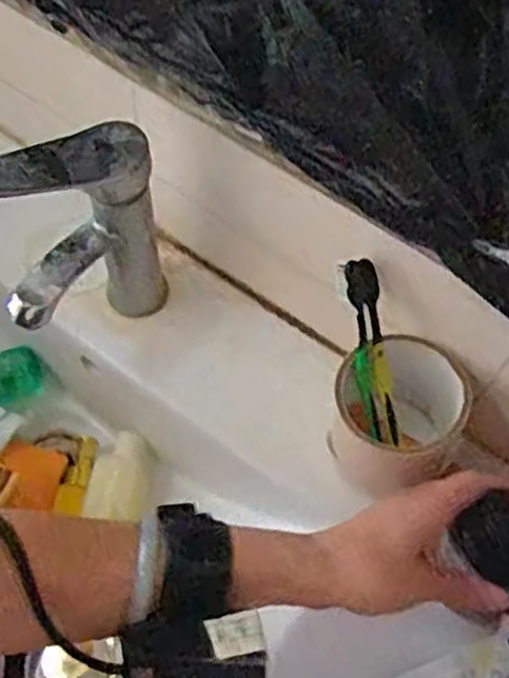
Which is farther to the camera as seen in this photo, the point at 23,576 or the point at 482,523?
the point at 482,523

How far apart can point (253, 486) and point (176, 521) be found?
0.222 m

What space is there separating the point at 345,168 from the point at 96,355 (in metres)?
0.280

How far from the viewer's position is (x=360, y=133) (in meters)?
0.405

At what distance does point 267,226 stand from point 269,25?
22.2 centimetres

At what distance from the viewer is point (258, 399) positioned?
24.56 inches

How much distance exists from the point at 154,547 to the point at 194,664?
0.203 ft

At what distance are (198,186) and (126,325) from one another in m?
0.125

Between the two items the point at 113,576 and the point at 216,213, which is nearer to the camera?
the point at 113,576

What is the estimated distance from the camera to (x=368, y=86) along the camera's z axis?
383 millimetres

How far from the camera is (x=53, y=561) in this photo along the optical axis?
39.5 centimetres

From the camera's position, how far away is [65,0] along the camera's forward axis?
0.470m

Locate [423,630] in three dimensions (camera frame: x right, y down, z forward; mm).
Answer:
(108, 188, 520)

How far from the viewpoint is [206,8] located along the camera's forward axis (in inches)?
15.87

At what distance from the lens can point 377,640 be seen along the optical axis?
1.693ft

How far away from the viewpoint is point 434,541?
467mm

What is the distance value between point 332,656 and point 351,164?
0.309 m

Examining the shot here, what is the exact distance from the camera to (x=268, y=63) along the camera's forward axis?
1.347 feet

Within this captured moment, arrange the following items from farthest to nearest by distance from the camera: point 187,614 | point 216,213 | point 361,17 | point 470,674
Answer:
point 216,213 → point 470,674 → point 187,614 → point 361,17

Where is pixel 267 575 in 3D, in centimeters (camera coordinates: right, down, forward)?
(0.6, 12.7, 42.6)

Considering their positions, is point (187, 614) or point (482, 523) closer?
point (187, 614)

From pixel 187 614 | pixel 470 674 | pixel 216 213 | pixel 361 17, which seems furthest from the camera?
pixel 216 213

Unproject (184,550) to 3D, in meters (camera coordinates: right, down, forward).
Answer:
(-0.037, 0.112, 0.415)
